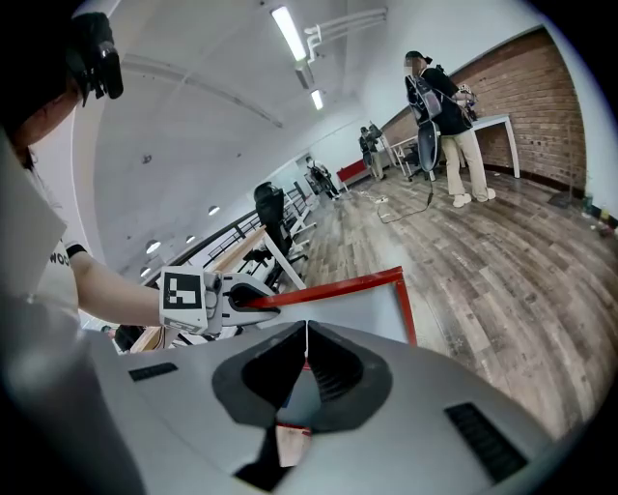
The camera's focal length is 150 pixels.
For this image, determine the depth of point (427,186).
182 cm.

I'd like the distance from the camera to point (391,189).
257 cm.

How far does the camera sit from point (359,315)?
20 cm.

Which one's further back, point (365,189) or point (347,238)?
Point (365,189).

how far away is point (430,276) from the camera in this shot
79 cm.

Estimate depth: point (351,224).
220 cm.

